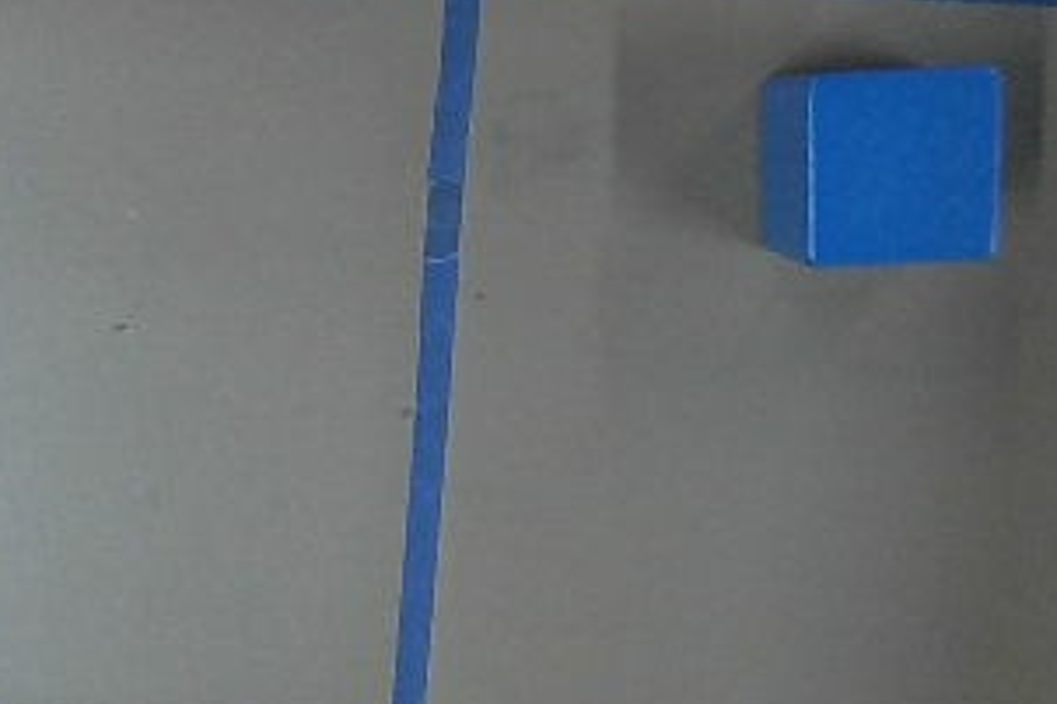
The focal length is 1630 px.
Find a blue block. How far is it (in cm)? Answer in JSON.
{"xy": [887, 159], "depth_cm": 41.1}
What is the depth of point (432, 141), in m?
0.463
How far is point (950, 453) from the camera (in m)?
0.477
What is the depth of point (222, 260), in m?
0.472
